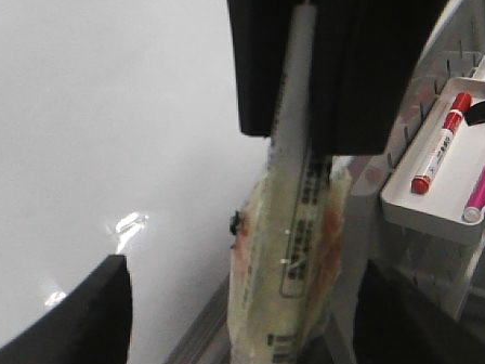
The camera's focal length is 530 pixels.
<question>Distance the end effector must still advance to draw level with the marker pen at pixel x=484, y=191 in inches? A rough figure will do. Format: JSON</question>
<answer>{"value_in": 12}</answer>
<question>Left/right offset of the marker pen at pixel x=484, y=191 with respect to the end effector in inches? A rough figure will do. Format: JSON Positive means left.</question>
<answer>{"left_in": -8}</answer>
